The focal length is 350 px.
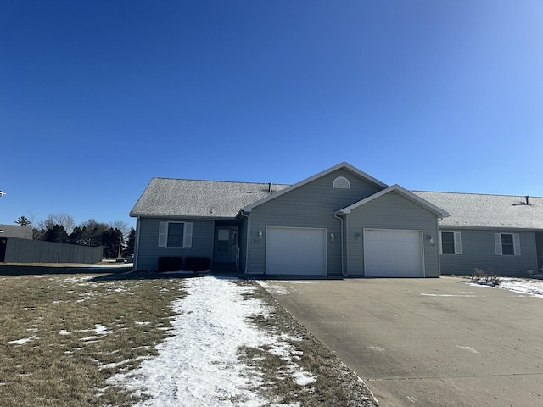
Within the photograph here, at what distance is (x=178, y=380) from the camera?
12.3ft

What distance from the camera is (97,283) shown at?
1191cm

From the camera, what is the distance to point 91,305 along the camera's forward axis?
26.0 feet

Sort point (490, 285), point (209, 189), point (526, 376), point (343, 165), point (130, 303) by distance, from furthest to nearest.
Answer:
1. point (209, 189)
2. point (343, 165)
3. point (490, 285)
4. point (130, 303)
5. point (526, 376)

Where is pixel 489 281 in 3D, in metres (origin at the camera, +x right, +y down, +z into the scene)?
(8.63, 3.11, 13.79)

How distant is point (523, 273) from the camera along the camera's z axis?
19.2 m

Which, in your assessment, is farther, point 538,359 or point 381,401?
point 538,359

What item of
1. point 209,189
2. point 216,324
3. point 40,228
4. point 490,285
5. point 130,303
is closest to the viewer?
point 216,324

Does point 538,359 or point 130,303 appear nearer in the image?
point 538,359

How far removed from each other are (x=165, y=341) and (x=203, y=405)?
88.2 inches

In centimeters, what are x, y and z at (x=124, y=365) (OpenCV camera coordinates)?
(-177, 195, 418)

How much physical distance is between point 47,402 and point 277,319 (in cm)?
411

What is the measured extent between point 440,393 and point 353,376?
897 mm

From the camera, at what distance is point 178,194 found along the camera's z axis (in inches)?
771

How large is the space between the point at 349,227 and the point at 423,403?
40.9ft

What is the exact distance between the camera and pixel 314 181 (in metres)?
16.4

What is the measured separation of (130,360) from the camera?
171 inches

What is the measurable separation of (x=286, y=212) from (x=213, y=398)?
41.7 ft

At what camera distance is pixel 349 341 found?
545cm

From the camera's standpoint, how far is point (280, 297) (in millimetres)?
9312

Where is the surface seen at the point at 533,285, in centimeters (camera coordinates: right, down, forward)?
(1029, 322, 1367)

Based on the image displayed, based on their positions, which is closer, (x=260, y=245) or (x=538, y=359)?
(x=538, y=359)

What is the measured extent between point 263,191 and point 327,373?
1820cm
